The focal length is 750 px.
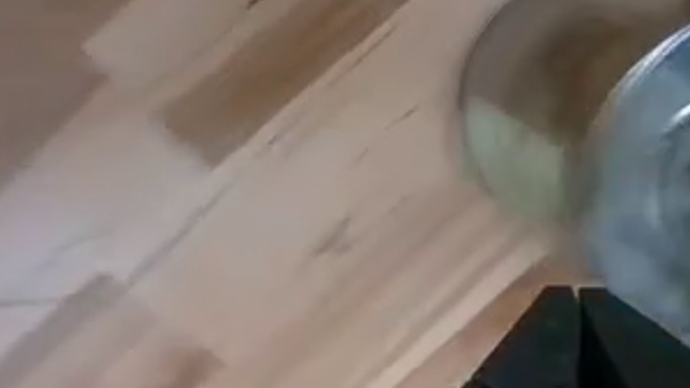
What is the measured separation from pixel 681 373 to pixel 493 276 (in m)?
0.168

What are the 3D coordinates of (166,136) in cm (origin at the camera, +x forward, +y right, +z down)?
(21.3, -4.6, -1.5)

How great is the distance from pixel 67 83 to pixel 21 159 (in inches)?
0.92

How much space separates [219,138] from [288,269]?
0.143 feet

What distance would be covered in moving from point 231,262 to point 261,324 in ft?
0.072

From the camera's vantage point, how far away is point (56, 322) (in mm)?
226

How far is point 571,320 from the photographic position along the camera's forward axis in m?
0.087

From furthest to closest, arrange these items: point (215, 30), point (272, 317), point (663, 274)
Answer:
point (272, 317) → point (215, 30) → point (663, 274)

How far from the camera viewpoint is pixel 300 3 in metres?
0.205

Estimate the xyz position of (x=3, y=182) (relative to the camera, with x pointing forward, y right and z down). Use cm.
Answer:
(21.2, -8.5, -0.3)

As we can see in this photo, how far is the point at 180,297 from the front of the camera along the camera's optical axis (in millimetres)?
228

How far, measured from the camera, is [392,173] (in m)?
0.223

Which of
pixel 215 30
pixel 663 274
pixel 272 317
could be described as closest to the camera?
pixel 663 274

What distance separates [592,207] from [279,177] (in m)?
0.107

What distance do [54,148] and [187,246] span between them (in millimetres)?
42

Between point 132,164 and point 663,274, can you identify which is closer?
point 663,274

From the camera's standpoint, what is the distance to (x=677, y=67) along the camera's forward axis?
0.417 feet

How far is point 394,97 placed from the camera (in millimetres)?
215

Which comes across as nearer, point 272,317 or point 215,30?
point 215,30

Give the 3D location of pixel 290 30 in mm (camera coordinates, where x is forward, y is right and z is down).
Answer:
(207, -13, -44)

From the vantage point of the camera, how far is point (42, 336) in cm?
22.7

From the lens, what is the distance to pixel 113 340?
0.754 feet
